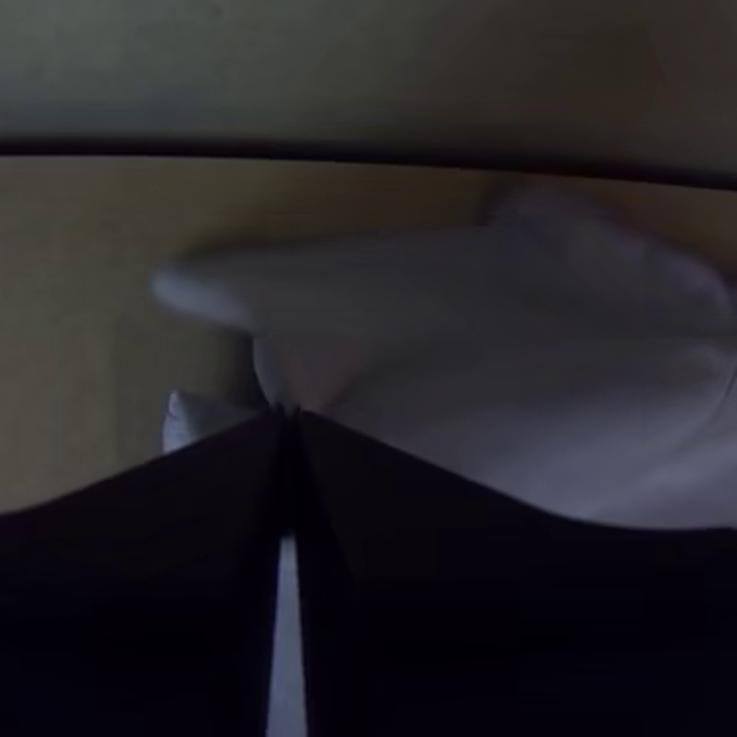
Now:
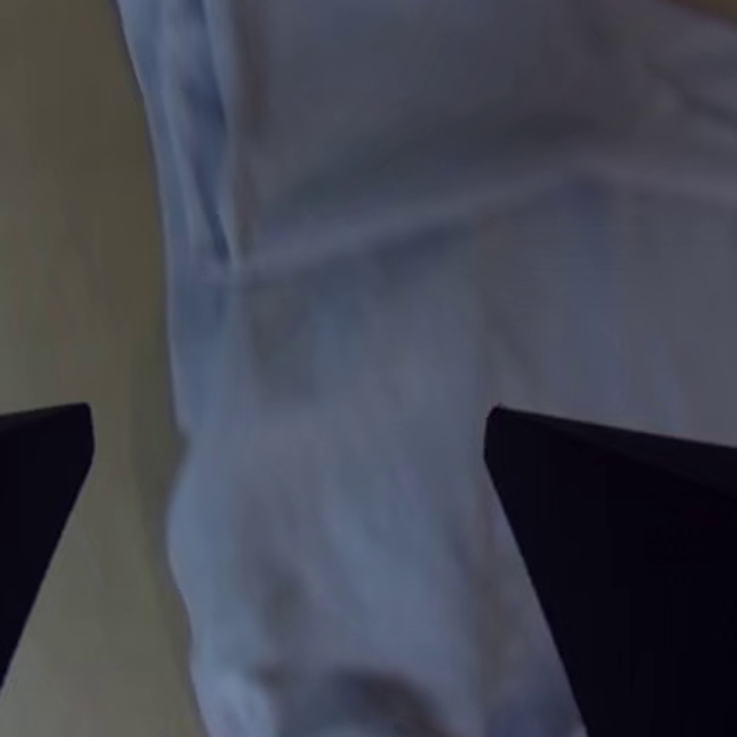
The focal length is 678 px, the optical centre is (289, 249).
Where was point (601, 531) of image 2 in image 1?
on the gripper
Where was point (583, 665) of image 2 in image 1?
on the gripper
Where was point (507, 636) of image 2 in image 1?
out of view
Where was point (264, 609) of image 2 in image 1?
out of view
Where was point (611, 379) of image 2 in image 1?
out of view
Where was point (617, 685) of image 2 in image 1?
on the gripper
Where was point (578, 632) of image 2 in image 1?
on the gripper
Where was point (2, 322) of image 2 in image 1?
out of view
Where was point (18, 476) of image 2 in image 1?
on the gripper
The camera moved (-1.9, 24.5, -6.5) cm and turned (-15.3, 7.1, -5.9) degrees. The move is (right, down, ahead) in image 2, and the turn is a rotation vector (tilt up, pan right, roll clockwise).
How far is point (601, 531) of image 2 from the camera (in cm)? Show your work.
Same point in image 1: it moves with the camera, so can't triangulate
Depth by eye ≈ 7.1 cm
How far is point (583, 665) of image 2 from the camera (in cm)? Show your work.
Same point in image 1: it moves with the camera, so can't triangulate
Depth by eye ≈ 7.0 cm
